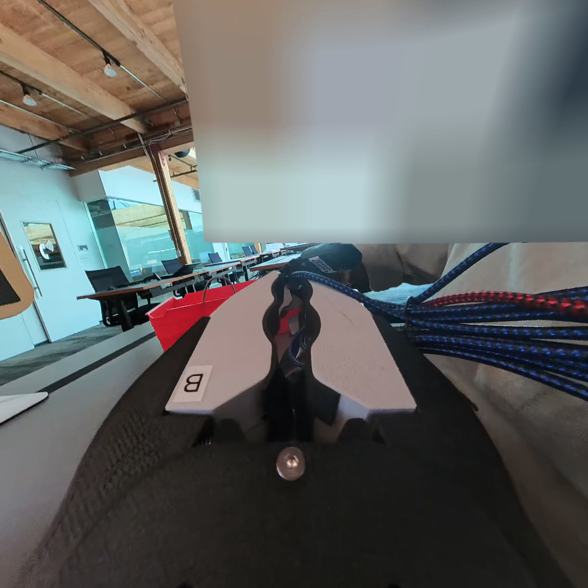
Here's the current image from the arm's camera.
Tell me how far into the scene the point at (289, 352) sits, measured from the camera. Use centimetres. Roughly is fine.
Relative to the camera, the point at (289, 352) sits at a depth of 33 cm.
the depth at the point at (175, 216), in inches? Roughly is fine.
The camera is separated from the point at (175, 216) by 185 in.
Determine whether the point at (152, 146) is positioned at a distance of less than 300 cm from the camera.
no
